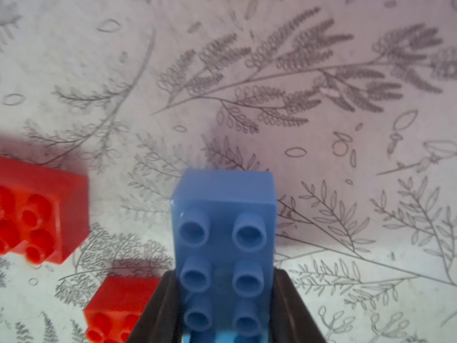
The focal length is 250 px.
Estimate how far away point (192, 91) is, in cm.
9.6
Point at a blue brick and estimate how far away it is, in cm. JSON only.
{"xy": [223, 203], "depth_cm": 7.4}
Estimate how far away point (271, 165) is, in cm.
10.0
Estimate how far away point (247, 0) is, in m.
0.084
